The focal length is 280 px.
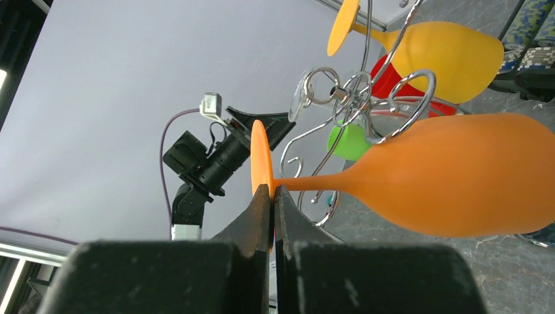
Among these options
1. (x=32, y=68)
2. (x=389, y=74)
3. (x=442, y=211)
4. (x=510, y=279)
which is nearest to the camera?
(x=442, y=211)

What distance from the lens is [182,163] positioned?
509mm

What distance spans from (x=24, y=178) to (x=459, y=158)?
0.97 metres

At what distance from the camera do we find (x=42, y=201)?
757mm

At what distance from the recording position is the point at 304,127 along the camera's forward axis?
0.95 meters

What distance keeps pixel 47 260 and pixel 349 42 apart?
3.659 feet

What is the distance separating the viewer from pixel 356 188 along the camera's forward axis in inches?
6.43

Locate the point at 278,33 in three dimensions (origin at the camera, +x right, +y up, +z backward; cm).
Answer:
(0.8, 40.2, -91.1)

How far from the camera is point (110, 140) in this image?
0.80 m

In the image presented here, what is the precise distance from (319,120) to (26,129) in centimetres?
83.5

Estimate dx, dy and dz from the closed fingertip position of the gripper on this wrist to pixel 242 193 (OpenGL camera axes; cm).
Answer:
(-10.5, -9.5, -74.7)

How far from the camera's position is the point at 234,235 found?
0.08 meters

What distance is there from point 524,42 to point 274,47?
64.9 cm

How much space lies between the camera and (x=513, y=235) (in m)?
0.39

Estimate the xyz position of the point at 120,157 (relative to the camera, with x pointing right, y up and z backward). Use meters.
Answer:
(-0.444, 0.002, -0.804)

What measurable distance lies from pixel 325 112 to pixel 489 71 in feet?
2.22

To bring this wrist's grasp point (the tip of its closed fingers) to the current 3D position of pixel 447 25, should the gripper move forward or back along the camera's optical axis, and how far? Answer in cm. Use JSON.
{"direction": "forward", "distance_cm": 14.8}

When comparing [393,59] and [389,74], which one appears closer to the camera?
[393,59]

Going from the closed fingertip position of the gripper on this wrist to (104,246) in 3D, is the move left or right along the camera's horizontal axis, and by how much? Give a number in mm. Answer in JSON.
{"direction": "left", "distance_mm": 19}

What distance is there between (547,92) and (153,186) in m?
0.87

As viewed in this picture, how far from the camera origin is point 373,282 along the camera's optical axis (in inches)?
1.23

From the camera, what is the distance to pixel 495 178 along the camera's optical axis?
143 millimetres

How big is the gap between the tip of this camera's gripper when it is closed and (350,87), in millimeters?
163

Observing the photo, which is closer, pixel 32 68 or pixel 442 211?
pixel 442 211

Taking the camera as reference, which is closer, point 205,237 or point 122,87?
point 122,87

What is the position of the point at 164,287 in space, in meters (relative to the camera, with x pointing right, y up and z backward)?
(-0.012, -0.014, -0.031)

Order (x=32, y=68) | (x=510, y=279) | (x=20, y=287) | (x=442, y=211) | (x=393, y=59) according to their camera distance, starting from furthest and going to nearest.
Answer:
(x=20, y=287) → (x=32, y=68) → (x=510, y=279) → (x=393, y=59) → (x=442, y=211)
